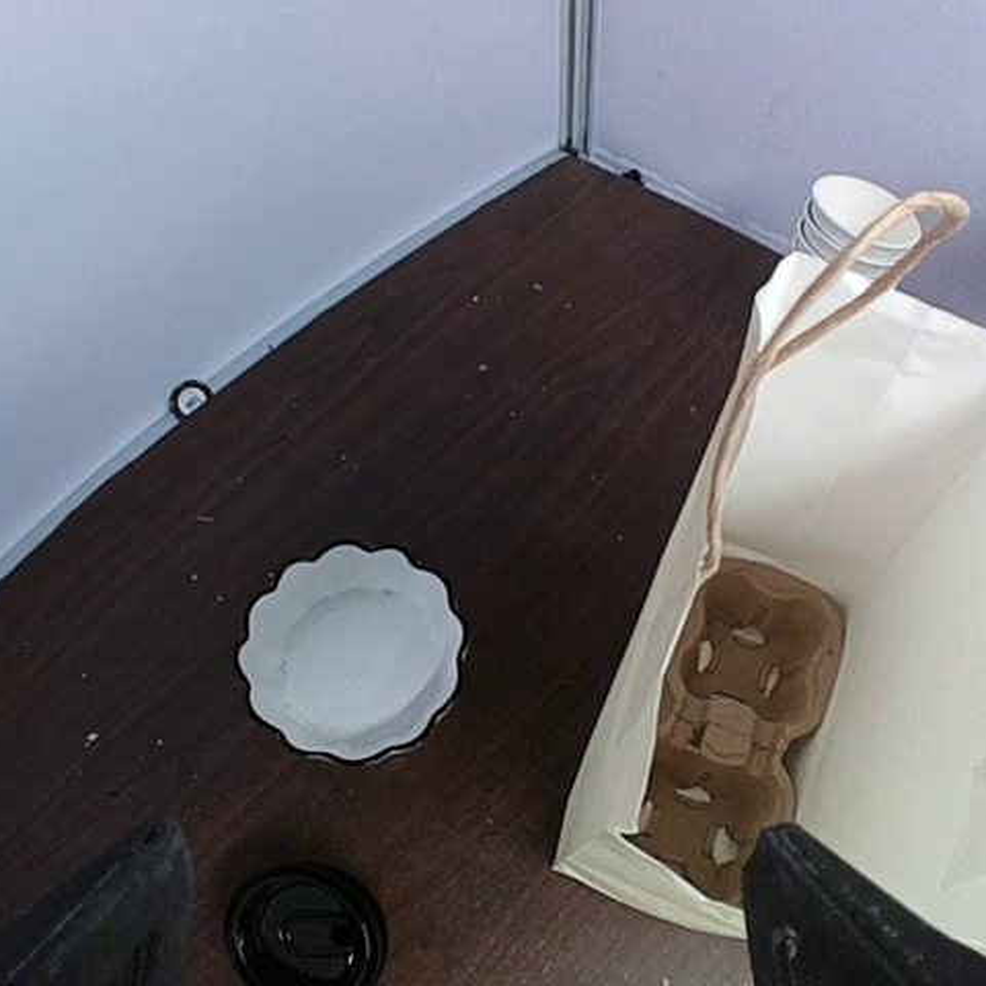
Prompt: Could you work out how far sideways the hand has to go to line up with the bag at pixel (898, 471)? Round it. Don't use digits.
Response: twenty centimetres to the right

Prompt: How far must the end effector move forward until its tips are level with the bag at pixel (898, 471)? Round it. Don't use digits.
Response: twenty centimetres

